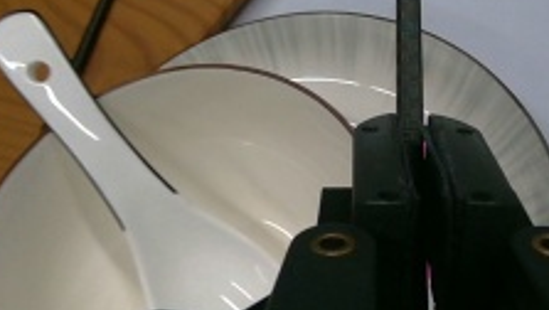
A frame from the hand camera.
the surface at [464, 269] camera distance = 3 in
the surface at [387, 55] camera distance = 8 in
the surface at [190, 70] camera distance = 6 in
the surface at [121, 158] camera distance = 6 in
